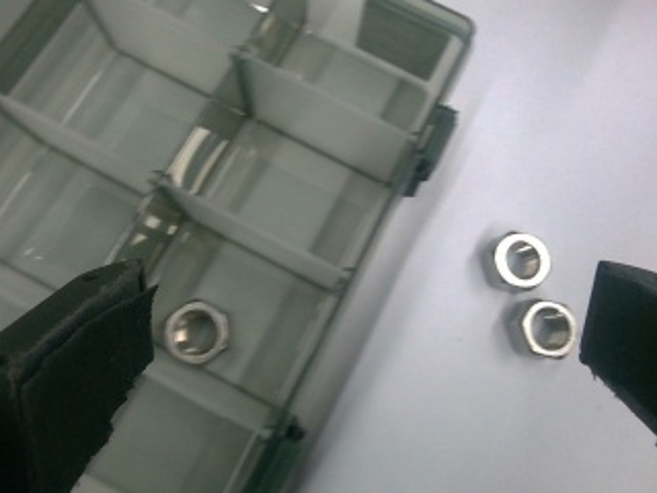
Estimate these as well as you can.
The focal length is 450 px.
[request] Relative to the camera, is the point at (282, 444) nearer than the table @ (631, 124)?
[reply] yes
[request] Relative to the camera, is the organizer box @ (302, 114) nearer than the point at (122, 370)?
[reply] no
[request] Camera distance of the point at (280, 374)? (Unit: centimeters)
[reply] The point at (280, 374) sits 15.9 cm from the camera.
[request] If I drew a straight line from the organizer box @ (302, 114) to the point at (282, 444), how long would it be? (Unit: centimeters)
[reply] The organizer box @ (302, 114) and the point at (282, 444) sit about 10.7 cm from each other.
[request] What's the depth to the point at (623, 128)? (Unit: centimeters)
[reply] From the viewpoint of this photo, the point at (623, 128) is 19.1 cm away.
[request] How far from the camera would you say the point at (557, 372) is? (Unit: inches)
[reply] The z-distance from the camera to the point at (557, 372) is 6.6 in.
